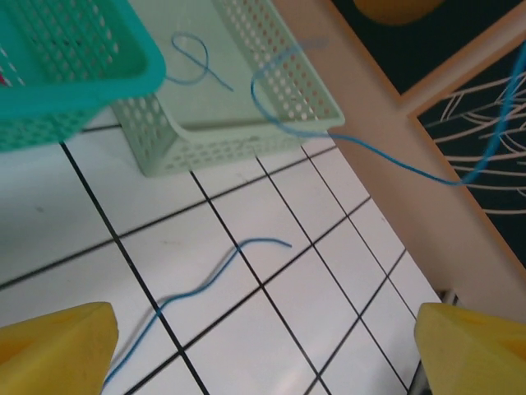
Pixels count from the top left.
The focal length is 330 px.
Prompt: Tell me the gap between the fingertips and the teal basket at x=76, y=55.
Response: ~26.1 cm.

